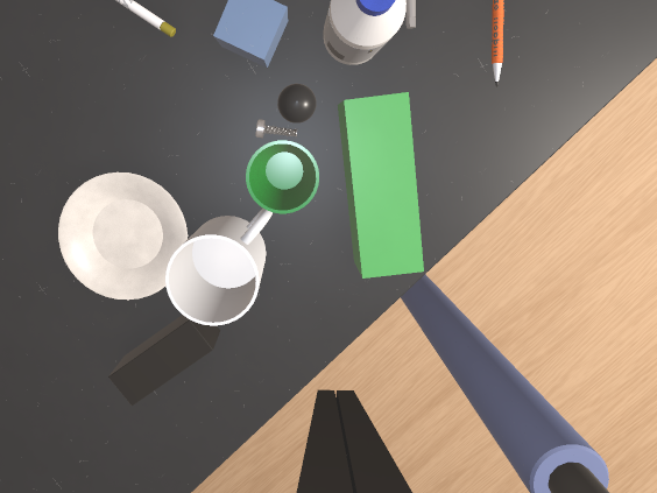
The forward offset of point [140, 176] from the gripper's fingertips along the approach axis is 34 cm.
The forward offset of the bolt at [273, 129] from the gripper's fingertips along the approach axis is 34 cm.
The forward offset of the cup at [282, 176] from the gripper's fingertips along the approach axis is 35 cm.
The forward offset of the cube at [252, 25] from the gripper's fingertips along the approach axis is 30 cm.
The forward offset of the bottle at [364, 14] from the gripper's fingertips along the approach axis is 23 cm.
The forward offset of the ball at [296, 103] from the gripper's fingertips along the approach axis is 32 cm.
